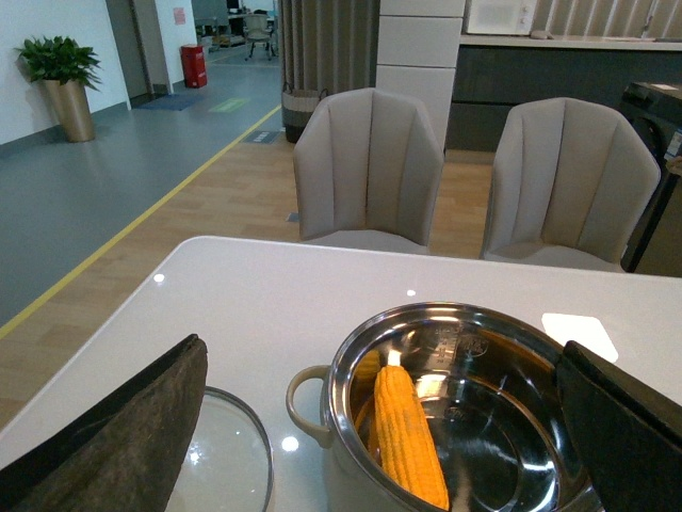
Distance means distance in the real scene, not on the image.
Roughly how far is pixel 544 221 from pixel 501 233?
178 millimetres

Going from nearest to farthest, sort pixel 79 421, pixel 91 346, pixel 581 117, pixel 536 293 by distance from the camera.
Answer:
pixel 79 421 → pixel 91 346 → pixel 536 293 → pixel 581 117

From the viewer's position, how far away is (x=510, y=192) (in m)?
1.328

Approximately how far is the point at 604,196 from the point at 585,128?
0.221 m

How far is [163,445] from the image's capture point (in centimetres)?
8.0

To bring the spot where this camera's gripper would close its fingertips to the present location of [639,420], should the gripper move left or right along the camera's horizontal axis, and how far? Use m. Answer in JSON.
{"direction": "right", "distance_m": 0.045}

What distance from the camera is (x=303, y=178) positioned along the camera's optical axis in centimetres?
138.8

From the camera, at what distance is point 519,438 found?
41.7 cm

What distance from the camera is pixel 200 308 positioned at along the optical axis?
0.693 m

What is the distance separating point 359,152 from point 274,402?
3.521 ft

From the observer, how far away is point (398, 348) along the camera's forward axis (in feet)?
1.445

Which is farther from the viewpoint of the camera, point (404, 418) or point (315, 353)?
point (315, 353)

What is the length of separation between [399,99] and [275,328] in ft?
3.267

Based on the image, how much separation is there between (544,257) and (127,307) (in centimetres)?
124.0

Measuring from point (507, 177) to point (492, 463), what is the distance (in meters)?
1.063

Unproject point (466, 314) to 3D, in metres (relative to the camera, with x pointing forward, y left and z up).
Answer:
(0.452, -0.134, -0.055)

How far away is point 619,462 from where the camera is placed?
0.081m

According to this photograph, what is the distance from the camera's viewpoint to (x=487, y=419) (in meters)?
0.440

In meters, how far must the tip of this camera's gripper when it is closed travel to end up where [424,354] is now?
0.368

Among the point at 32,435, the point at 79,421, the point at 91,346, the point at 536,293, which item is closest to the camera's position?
the point at 79,421

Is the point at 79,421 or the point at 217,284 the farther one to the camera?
the point at 217,284

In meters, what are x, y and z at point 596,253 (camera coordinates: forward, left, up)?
(1.398, -0.849, 0.031)

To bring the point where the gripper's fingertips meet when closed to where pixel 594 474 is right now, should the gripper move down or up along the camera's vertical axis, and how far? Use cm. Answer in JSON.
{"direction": "down", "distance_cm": 2.3}

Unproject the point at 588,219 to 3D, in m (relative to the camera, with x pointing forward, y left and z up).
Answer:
(1.379, -0.813, 0.142)

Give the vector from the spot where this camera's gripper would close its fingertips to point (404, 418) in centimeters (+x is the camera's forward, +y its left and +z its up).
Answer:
(27.2, -4.8, -11.6)

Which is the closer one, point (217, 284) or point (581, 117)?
point (217, 284)

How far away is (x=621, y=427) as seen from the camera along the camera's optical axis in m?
0.080
